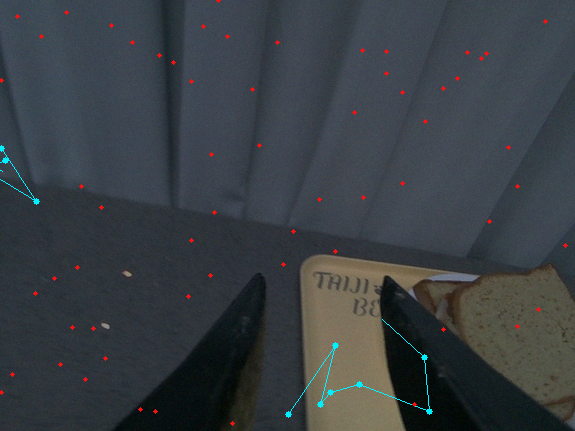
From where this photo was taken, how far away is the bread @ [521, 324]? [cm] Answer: 29.3
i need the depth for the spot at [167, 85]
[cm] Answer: 38.4
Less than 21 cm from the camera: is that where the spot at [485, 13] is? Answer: No.
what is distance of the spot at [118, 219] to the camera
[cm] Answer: 41.2
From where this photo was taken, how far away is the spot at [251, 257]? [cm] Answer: 40.9
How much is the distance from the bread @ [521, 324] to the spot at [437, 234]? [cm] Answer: 18.9
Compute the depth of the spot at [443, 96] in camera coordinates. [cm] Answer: 36.2
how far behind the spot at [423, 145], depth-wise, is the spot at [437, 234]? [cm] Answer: 7.5
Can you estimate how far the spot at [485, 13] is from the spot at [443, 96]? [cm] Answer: 7.6
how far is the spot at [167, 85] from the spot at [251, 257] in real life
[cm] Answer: 20.8
